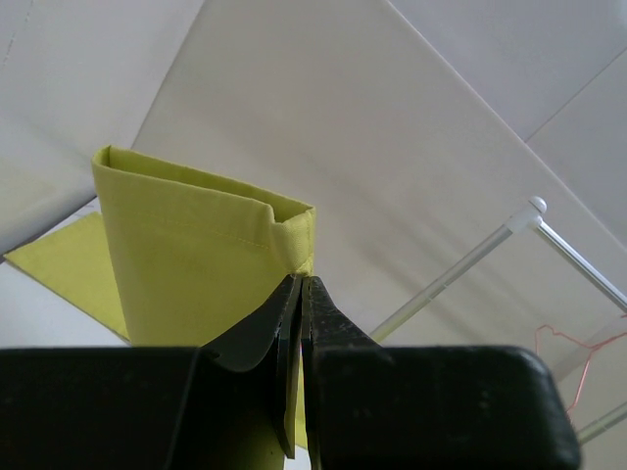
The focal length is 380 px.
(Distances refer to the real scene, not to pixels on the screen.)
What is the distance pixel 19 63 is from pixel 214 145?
16.61 inches

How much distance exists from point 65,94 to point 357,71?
45.6 centimetres

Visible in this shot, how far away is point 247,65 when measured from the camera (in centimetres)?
67.5

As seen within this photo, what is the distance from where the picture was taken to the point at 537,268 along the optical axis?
0.87 metres

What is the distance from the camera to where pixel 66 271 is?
0.54 meters

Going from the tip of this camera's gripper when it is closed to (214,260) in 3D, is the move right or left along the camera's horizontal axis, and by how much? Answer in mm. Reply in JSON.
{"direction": "left", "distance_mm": 36}

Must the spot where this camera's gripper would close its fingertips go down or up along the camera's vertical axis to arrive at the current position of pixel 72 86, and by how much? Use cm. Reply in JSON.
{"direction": "up", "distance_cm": 18.9}

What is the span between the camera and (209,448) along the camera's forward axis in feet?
0.14

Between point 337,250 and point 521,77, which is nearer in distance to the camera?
point 521,77

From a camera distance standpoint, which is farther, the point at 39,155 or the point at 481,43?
the point at 481,43

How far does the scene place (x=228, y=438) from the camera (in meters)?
0.05

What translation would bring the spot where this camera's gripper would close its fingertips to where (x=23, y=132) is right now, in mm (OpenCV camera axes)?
(-303, -130, 249)

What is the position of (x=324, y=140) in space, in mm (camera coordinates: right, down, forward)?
(16, -193, 738)

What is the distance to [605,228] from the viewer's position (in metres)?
0.82

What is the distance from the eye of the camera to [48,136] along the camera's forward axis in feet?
1.47

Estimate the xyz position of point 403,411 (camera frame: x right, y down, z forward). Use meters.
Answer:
(0.007, 0.014, 0.031)

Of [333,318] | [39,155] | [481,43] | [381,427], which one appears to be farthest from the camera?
[481,43]

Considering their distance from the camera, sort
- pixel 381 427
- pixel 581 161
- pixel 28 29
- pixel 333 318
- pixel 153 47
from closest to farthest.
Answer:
1. pixel 381 427
2. pixel 333 318
3. pixel 28 29
4. pixel 153 47
5. pixel 581 161

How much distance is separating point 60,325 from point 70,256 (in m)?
0.13

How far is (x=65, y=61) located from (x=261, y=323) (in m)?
0.43

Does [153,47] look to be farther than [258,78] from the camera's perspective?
No

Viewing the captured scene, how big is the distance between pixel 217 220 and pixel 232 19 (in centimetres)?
61.6

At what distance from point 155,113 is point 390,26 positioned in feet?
1.48

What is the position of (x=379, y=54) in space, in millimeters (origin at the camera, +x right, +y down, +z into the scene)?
(110, -324, 663)

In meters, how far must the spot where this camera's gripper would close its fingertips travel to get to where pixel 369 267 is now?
0.74

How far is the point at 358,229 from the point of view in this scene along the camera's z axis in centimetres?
83.0

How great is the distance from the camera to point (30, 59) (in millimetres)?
340
